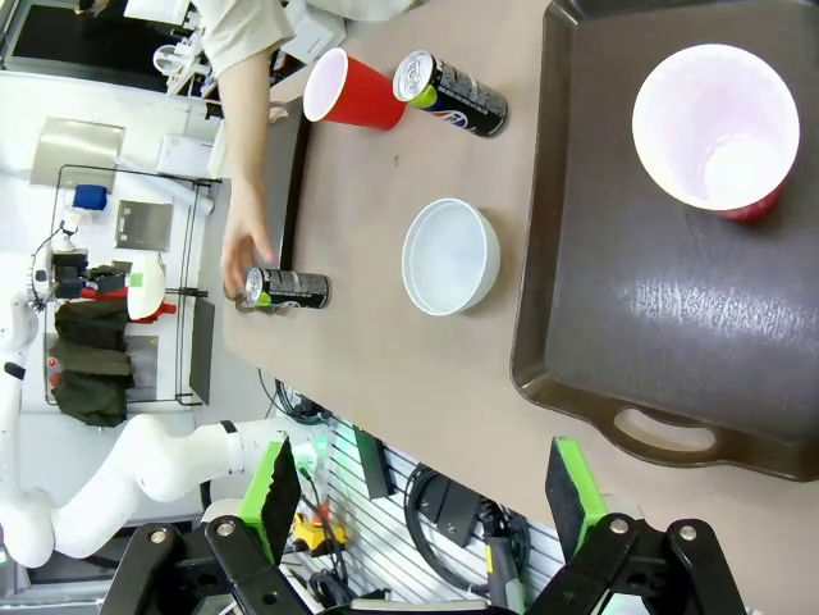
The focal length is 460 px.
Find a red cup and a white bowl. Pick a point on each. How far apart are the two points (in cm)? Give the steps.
Red cup: at (346, 92), depth ~ 48.6 cm
White bowl: at (451, 263), depth ~ 48.7 cm
Offset across the image ~ 23.1 cm
Depth offset = 48.7 - 48.6 = 0.1 cm
Total distance = sqrt(offset across the image**2 + depth offset**2) = sqrt(23.1**2 + 0.1**2) = 23.1 cm
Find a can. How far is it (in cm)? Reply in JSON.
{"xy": [430, 83], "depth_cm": 36.5}
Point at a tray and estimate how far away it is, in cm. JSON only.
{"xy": [675, 313], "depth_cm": 31.5}
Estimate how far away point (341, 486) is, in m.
0.909
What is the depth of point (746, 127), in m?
0.248
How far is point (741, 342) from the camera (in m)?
0.275
